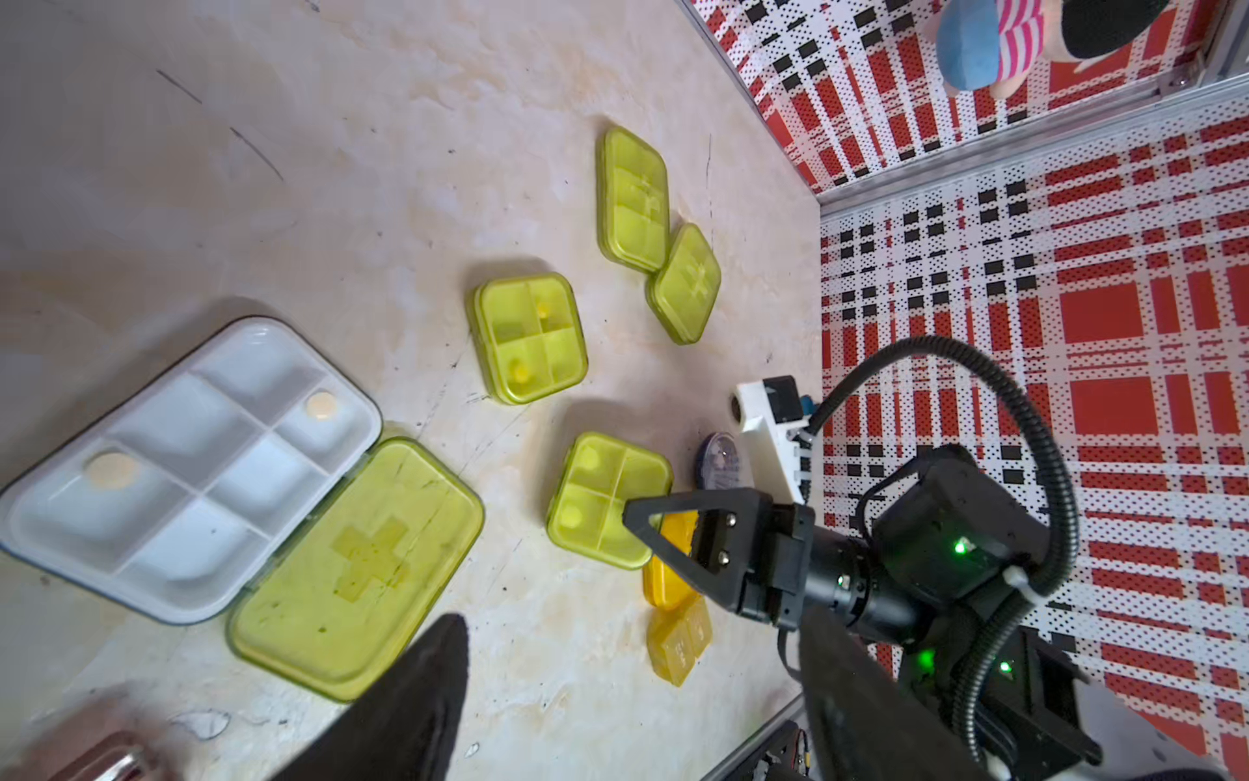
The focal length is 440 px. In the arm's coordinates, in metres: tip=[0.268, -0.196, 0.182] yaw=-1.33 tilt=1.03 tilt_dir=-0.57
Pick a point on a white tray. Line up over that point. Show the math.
White tray: pixel (183, 467)
Where the gripper would land: (350, 543)
Offset right in the image ≈ -0.060 m
Offset up in the image ≈ 0.033 m
Image right, in the arm's axes = (cos(yaw), sin(yaw)) = (cos(-1.33), sin(-1.33)) = (0.238, -0.971)
Image up, in the arm's axes = (-sin(yaw), cos(yaw)) = (0.971, 0.238)
Move = offset right × image right + offset up × image up = -0.060 × (0.238, -0.971) + 0.033 × (0.971, 0.238) = (0.018, 0.066) m
New position = tip + move = (0.268, -0.196) + (0.018, 0.066) = (0.286, -0.130) m
Distance to move = √(0.018² + 0.066²) = 0.068 m
Lined up before the move (within 0.02 m)? 0.068 ≥ 0.02, so no
